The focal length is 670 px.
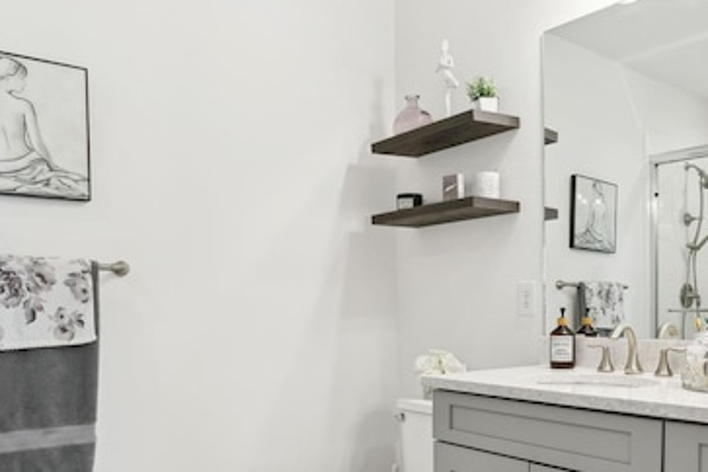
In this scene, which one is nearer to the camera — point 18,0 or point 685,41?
point 685,41

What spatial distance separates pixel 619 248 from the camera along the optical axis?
205 cm

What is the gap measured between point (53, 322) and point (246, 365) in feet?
2.30

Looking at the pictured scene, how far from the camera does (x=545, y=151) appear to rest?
2348 millimetres

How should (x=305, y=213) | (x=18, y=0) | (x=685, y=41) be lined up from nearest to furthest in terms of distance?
1. (x=685, y=41)
2. (x=18, y=0)
3. (x=305, y=213)

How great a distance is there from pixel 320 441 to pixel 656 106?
1.81 m

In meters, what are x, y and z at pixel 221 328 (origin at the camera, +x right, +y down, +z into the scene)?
(-0.48, 0.35, 2.58)

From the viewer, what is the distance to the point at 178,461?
245 centimetres

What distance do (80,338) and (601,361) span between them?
1.65 meters

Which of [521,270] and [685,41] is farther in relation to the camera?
[521,270]

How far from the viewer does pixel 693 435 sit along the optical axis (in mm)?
1245

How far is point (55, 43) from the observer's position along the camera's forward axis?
2376mm

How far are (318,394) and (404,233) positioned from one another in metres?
0.80

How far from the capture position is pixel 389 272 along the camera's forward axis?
3.01m

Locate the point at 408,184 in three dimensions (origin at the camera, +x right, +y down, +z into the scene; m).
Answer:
(0.25, -0.22, 2.98)

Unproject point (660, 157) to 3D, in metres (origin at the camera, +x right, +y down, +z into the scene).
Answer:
(0.93, -0.24, 1.97)

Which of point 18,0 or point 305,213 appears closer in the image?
point 18,0

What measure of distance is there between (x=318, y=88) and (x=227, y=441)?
4.77ft

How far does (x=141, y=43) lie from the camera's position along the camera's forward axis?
2.53 m

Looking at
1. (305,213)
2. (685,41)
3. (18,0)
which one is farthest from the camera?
(305,213)

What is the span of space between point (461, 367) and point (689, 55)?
4.22 feet

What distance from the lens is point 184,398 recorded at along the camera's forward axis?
2482 mm

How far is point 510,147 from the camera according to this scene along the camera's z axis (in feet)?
8.15
